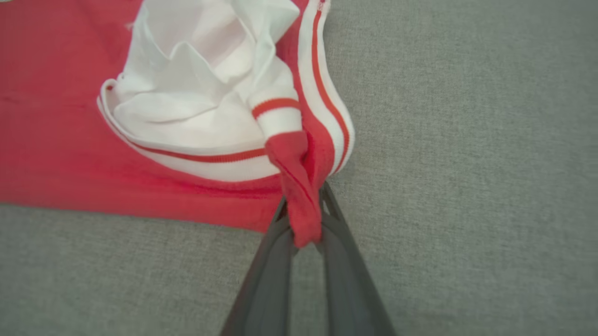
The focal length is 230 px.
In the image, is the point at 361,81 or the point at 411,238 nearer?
the point at 411,238

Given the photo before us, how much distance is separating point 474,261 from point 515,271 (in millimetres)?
21

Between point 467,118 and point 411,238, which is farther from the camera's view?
point 467,118

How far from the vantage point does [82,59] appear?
6.48 inches

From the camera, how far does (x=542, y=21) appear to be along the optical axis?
168mm

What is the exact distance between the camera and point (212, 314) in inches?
4.20

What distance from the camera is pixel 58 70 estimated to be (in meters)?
0.161

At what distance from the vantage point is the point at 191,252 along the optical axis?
116 mm

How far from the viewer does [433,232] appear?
0.376 feet

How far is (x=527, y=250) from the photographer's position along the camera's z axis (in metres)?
0.110

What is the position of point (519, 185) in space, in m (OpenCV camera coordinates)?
(0.122, 0.009, 0.122)

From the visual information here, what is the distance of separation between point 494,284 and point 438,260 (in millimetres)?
28

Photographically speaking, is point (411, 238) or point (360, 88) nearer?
point (411, 238)

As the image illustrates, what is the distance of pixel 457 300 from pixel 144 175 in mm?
172

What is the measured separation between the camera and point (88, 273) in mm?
114

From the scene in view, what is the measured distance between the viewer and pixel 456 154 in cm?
12.9

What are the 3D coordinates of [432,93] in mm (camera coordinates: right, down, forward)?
(84, -47, 143)

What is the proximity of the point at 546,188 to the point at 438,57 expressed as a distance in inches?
3.99

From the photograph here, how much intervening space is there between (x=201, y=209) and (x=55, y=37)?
0.200 meters

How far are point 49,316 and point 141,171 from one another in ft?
0.282

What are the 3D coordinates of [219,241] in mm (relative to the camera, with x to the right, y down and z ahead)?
(-40, 38, 117)
